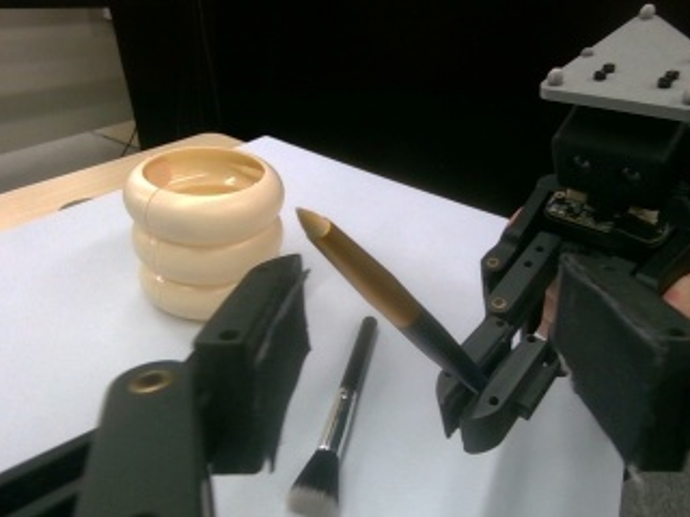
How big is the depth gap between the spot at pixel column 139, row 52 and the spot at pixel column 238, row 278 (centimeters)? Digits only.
92.3
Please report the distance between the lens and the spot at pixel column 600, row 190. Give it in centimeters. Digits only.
17.5
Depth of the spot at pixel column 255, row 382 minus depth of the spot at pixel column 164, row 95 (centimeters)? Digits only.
-125.3
